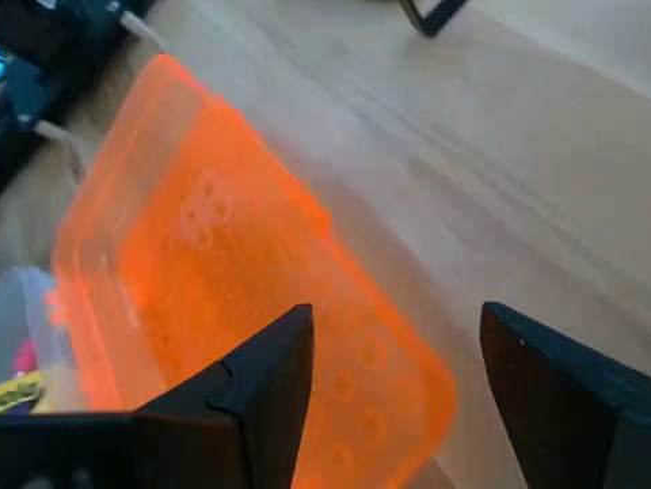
how far away is the spot at pixel 248,114 from the camera in this shot
[A] 55.5 cm
[B] 24.7 cm
[C] 16.5 cm
[D] 37.0 cm

B

how far away is the spot at pixel 615,188 from the camera in this shot
[A] 40.5 cm
[B] 28.1 cm
[C] 13.5 cm
[D] 19.4 cm

C

how far away is the spot at pixel 589,285 from the camera in this shot
[A] 13.1 cm
[B] 7.8 cm

A

